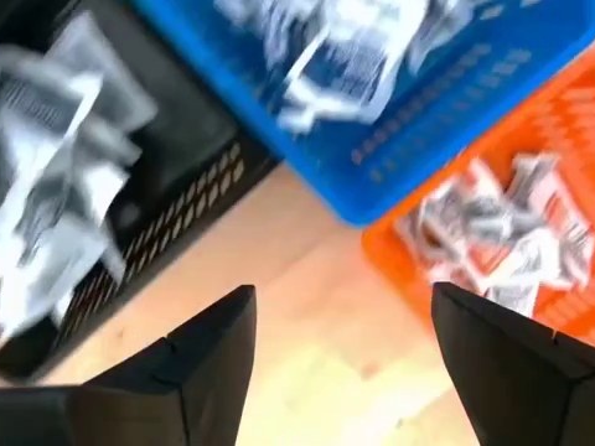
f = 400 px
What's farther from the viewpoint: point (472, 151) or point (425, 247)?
point (425, 247)
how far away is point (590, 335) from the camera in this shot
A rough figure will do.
21 centimeters
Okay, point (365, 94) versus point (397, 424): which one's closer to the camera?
point (365, 94)
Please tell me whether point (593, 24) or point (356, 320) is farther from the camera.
point (356, 320)
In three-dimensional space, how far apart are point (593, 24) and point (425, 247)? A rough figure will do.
11 centimeters
